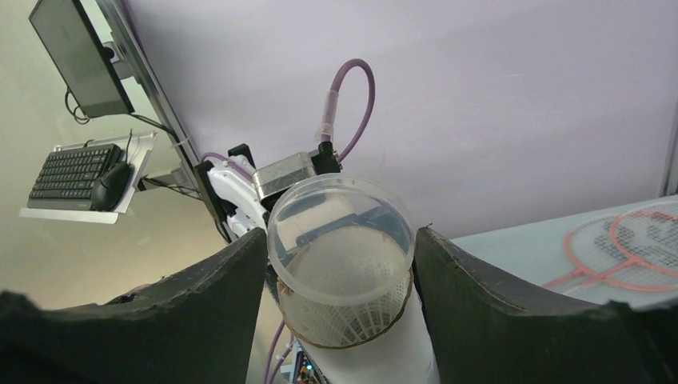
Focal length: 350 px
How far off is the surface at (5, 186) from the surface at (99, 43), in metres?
approx 1.186 m
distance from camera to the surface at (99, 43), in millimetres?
540 mm from the camera.
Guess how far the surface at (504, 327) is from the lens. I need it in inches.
Estimated at 2.7 in.
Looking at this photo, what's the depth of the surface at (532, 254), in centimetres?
69.7 cm from the camera.
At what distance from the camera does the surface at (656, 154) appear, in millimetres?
The camera is 738 mm from the surface at (656, 154).
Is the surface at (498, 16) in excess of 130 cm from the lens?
no
